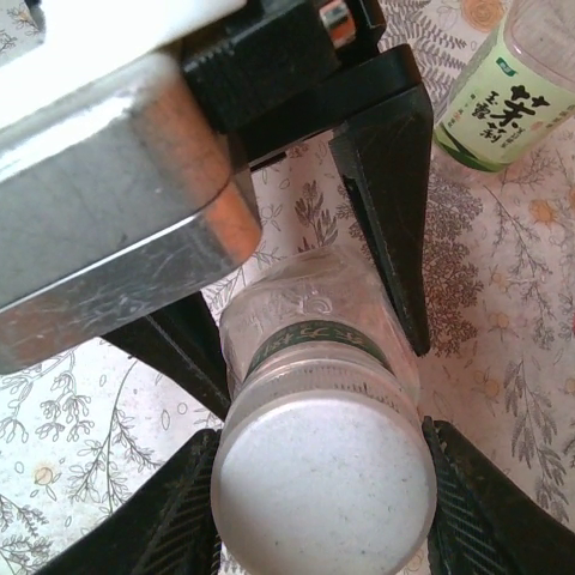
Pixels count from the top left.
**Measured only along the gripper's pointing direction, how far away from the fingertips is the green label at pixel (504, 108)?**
197 mm more.

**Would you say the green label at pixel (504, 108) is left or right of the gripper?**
The answer is right.

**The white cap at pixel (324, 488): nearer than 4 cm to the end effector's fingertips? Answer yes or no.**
Yes

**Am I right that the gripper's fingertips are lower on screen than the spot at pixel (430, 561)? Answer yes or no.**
No.

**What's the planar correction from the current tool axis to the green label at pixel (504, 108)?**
It's 102 mm to the right and 47 mm up in the gripper's frame.

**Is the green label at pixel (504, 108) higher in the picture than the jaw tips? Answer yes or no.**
Yes.

